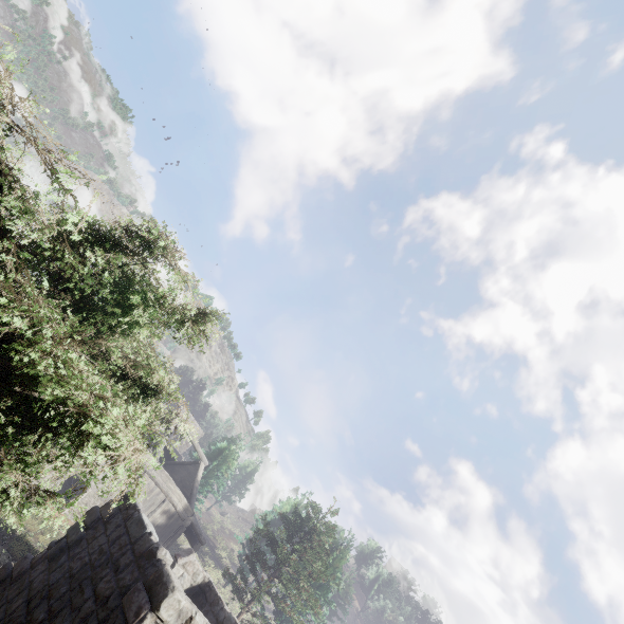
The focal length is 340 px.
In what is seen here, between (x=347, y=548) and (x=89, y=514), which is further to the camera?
(x=347, y=548)

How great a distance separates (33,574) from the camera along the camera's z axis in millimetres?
7891

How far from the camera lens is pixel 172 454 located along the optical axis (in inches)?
274

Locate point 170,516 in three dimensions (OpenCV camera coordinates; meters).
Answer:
(-9.20, 13.29, 22.18)

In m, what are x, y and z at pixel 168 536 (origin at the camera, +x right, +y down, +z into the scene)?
(-9.27, 14.48, 22.03)

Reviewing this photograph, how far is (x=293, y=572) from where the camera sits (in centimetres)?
2215

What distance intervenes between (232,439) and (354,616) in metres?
64.9

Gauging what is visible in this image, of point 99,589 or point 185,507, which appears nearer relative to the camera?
point 99,589

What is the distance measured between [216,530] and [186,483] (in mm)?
32502

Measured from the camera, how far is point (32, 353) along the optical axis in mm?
3708

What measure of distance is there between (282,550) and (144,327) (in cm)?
2127

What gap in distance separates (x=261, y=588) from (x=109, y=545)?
59.7ft

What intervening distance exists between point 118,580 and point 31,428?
362 cm

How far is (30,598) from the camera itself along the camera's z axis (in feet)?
23.9

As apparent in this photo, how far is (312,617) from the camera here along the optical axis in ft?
91.7

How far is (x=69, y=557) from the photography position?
311 inches

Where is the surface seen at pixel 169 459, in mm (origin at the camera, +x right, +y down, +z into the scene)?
(-12416, 12831, 29598)

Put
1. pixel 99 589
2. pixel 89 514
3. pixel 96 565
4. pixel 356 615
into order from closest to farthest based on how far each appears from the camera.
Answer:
pixel 99 589 → pixel 96 565 → pixel 89 514 → pixel 356 615

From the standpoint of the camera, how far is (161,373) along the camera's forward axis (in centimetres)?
726

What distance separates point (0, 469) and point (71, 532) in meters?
6.83

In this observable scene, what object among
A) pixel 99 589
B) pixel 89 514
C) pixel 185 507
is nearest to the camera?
pixel 99 589

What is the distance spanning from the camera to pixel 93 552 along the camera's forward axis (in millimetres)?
7726

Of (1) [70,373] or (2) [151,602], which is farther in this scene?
(2) [151,602]
